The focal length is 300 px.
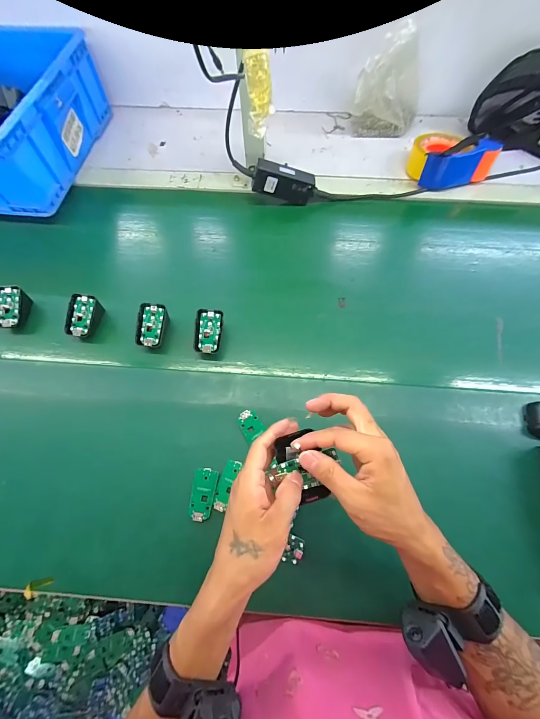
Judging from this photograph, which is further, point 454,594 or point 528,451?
point 528,451

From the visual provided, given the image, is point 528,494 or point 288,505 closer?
point 288,505

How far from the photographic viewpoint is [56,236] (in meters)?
0.765

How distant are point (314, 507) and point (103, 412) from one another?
0.335 m

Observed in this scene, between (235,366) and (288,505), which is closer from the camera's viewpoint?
(288,505)

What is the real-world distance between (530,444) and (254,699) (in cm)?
45.7

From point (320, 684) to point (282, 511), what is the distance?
0.561 feet

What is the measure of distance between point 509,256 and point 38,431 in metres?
0.846

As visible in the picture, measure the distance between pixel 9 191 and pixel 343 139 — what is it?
27.50 inches

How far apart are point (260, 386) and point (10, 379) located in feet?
1.252

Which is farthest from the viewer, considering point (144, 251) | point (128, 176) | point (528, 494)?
point (128, 176)

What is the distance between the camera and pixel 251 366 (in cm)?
47.6

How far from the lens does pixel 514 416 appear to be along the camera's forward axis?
44.0cm

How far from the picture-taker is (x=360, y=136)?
696 mm

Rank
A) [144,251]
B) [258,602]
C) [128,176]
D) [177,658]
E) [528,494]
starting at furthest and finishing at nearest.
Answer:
[128,176]
[144,251]
[528,494]
[258,602]
[177,658]

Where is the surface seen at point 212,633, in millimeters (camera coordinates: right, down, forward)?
(-46, 221, 240)

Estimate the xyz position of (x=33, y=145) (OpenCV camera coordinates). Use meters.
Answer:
(-0.421, -0.382, 0.532)

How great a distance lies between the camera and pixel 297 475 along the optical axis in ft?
0.932

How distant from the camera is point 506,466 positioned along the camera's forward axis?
1.413ft

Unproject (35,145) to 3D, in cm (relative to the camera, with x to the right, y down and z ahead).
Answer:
(-42.1, -38.4, 53.6)

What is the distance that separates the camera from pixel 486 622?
251 millimetres

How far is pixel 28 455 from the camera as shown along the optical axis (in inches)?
17.11

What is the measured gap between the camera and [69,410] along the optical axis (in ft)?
1.483
